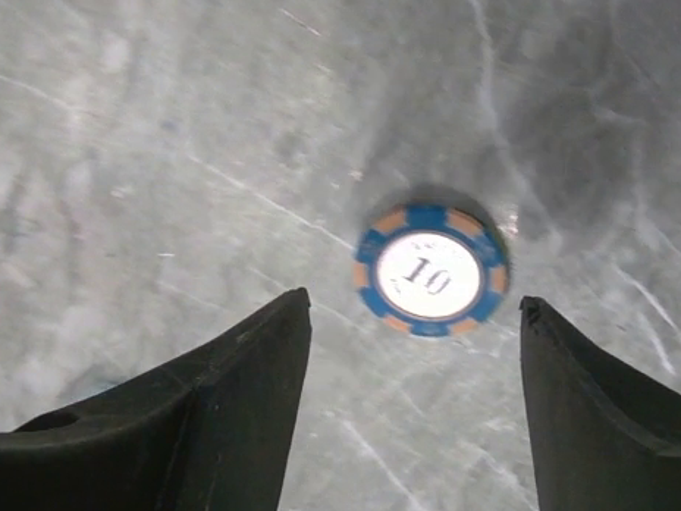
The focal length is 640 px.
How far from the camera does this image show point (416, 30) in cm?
14.0

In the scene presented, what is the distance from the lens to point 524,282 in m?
0.168

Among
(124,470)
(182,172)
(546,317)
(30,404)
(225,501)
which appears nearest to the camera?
(124,470)

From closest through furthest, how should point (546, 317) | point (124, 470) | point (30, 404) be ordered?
point (124, 470), point (546, 317), point (30, 404)

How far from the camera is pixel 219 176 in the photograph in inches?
6.76

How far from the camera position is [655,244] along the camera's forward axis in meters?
0.153

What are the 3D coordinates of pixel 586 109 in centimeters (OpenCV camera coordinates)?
(5.7, -3.4, 14.0)

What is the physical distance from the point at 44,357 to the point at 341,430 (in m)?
0.099

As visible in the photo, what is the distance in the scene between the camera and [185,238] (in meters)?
0.185

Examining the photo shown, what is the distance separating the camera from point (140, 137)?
0.171m

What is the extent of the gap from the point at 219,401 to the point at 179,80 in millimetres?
93

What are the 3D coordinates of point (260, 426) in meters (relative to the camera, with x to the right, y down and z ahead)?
(-0.013, 0.029, 0.114)

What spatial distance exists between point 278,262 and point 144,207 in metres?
0.039

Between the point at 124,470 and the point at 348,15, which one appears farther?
the point at 348,15

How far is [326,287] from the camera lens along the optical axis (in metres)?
0.183

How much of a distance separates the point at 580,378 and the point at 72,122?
0.142 meters

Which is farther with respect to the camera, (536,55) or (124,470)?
(536,55)

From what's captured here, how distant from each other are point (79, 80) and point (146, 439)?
4.73 inches

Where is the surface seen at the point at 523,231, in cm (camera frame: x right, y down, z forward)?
(4.7, -0.6, 16.0)

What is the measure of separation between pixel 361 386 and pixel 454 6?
117 mm

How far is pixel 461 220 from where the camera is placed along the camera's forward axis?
0.522ft

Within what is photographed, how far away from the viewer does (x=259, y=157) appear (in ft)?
0.544

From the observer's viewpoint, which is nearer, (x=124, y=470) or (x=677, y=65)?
(x=124, y=470)
